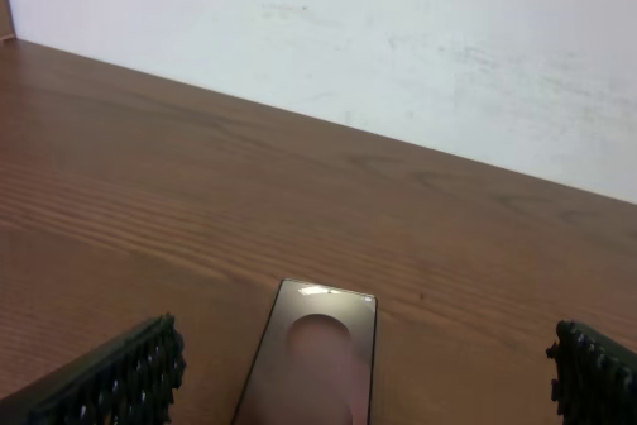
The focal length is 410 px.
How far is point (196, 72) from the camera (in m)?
0.596
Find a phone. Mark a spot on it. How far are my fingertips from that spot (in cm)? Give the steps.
Where the fingertips would meet: pixel (372, 343), depth ≈ 9.5 cm
Phone: pixel (310, 381), depth ≈ 26.4 cm
Ahead = object depth - fingertip depth = 26.4 - 9.5 = 16.9 cm
Right of the fingertips ≈ -4.2 cm
Down from the fingertips ≈ 8.5 cm
Total distance = √(ahead² + right² + down²) = √(16.9² + (-4.2)² + 8.5²) = 19.4 cm
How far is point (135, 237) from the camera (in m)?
0.328
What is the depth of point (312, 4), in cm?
54.0
